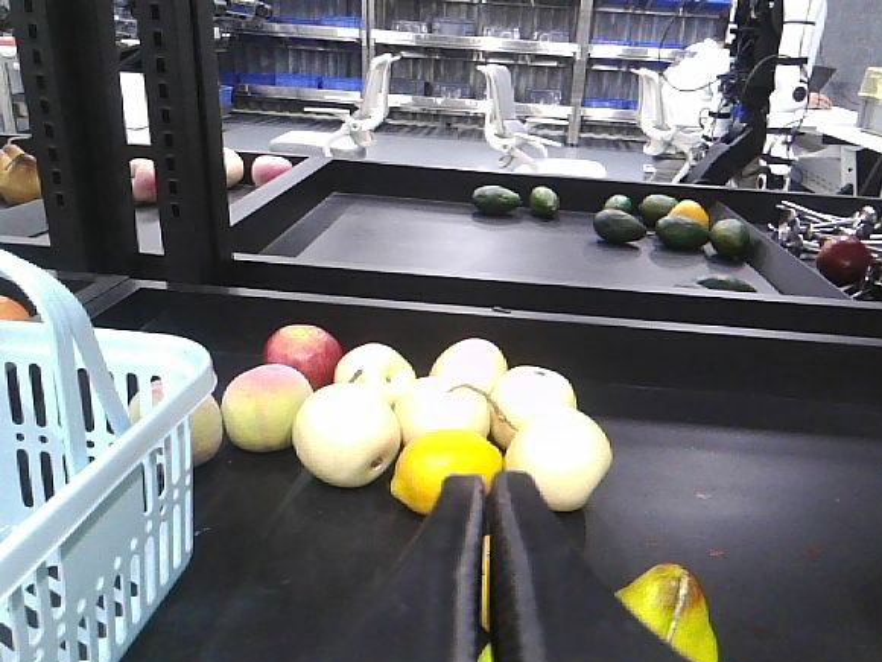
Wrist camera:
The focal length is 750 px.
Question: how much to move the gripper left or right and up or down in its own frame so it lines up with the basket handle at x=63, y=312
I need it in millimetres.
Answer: 182 to the left; 37 down

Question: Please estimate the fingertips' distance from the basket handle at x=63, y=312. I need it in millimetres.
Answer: 285

